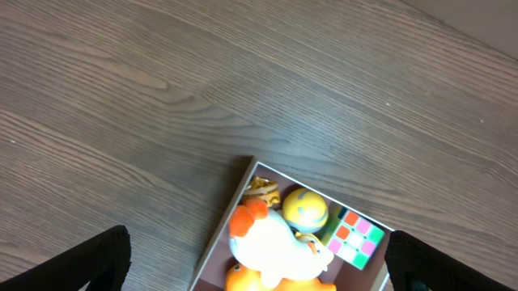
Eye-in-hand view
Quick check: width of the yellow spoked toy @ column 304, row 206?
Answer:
~56 mm.
